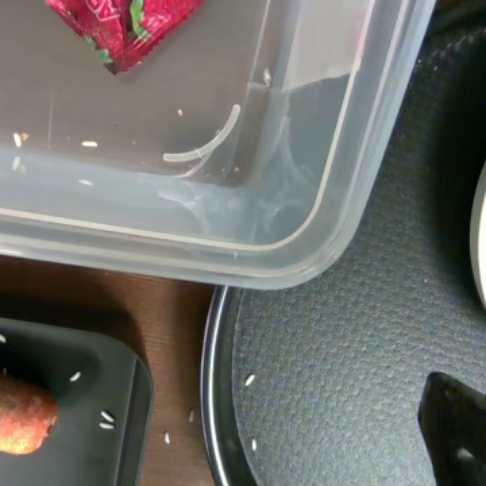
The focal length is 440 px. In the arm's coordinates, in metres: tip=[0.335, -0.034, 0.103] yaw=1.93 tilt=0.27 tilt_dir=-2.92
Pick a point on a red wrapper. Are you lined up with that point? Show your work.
Red wrapper: pixel (123, 24)
Spot straight below the gripper: (199, 273)
Offset right in the image: about -0.030 m
Offset up in the image: about 0.101 m
Image right, in the arm's axes = (cos(yaw), sin(yaw)) = (cos(1.93), sin(1.93)) = (-0.352, 0.936)
Image up, in the arm's axes = (-sin(yaw), cos(yaw)) = (-0.936, -0.352)
Move = offset right * image right + offset up * image up = -0.030 * (-0.352, 0.936) + 0.101 * (-0.936, -0.352) = (-0.084, -0.064) m
New position = tip + move = (0.335, -0.034) + (-0.084, -0.064) = (0.251, -0.098) m
Distance to move = sqrt((-0.084)^2 + (-0.064)^2) = 0.106 m
Lined up (within 0.02 m)? 0.106 >= 0.02, so no
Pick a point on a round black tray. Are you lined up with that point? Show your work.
Round black tray: pixel (359, 365)
Spot straight below the gripper: (199, 273)
Offset right in the image: about 0.080 m
Offset up in the image: about -0.047 m
Image right, in the arm's axes = (cos(yaw), sin(yaw)) = (cos(1.93), sin(1.93)) = (-0.352, 0.936)
Image up, in the arm's axes = (-sin(yaw), cos(yaw)) = (-0.936, -0.352)
Move = offset right * image right + offset up * image up = 0.080 * (-0.352, 0.936) + (-0.047) * (-0.936, -0.352) = (0.016, 0.091) m
New position = tip + move = (0.335, -0.034) + (0.016, 0.091) = (0.351, 0.057) m
Distance to move = sqrt(0.016^2 + 0.091^2) = 0.092 m
Lined up (within 0.02 m)? 0.092 >= 0.02, so no
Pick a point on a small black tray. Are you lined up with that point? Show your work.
Small black tray: pixel (96, 392)
Spot straight below the gripper: (199, 273)
Offset right in the image: about -0.050 m
Offset up in the image: about -0.059 m
Image right, in the arm's axes = (cos(yaw), sin(yaw)) = (cos(1.93), sin(1.93)) = (-0.352, 0.936)
Image up, in the arm's axes = (-sin(yaw), cos(yaw)) = (-0.936, -0.352)
Move = offset right * image right + offset up * image up = -0.050 * (-0.352, 0.936) + (-0.059) * (-0.936, -0.352) = (0.073, -0.026) m
New position = tip + move = (0.335, -0.034) + (0.073, -0.026) = (0.408, -0.060) m
Distance to move = sqrt(0.073^2 + (-0.026)^2) = 0.077 m
Lined up (within 0.02 m)? 0.077 >= 0.02, so no
